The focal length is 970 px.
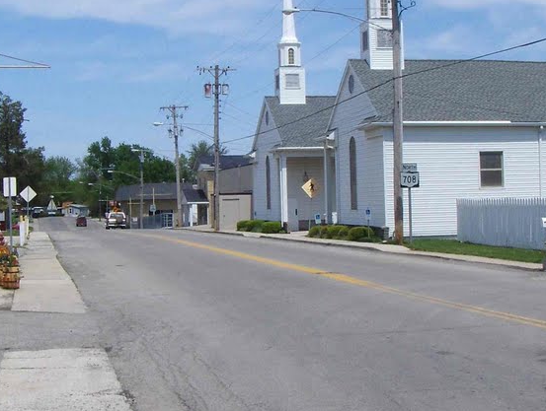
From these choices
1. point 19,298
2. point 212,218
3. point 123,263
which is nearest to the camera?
point 19,298

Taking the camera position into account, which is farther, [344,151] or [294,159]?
[294,159]

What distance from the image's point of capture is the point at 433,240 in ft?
121

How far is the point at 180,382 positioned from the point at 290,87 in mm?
52431

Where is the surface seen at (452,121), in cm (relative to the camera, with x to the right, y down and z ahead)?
(737, -344, 3963)

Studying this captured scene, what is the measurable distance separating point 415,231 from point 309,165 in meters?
19.7

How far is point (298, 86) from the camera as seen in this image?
62.1 metres

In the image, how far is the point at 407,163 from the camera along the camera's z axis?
37.5 metres

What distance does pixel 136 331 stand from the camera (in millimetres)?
14499

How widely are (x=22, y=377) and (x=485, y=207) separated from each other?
2639 cm

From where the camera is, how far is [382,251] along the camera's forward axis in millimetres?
33168

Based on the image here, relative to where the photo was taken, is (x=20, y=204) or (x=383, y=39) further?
(x=20, y=204)

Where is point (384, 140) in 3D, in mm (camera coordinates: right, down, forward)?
(4649, -2720, 40258)

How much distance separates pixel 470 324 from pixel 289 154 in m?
45.0

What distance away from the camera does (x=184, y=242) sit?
4170 centimetres

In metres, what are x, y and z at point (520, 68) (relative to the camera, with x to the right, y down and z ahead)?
(11.42, -6.33, 44.55)

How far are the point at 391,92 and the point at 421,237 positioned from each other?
6.43 m

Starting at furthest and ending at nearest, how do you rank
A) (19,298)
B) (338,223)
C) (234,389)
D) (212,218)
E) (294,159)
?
(212,218), (294,159), (338,223), (19,298), (234,389)

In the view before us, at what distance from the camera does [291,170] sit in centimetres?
5884

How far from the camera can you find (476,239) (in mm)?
35945

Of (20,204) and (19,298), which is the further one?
(20,204)

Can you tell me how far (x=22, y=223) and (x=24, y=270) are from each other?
1837 cm

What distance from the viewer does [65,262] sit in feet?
100
